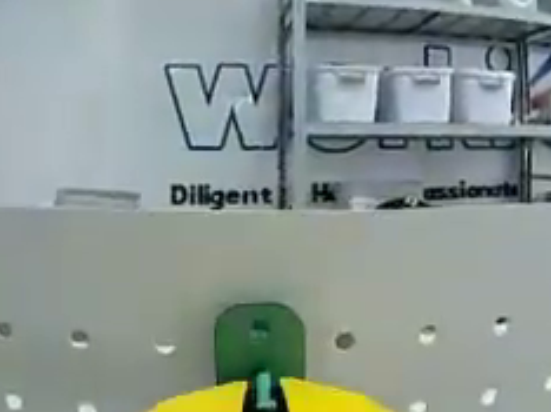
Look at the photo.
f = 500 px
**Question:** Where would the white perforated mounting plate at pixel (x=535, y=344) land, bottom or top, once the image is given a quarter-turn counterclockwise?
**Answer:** top

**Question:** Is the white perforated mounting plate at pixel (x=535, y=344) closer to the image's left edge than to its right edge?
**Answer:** no

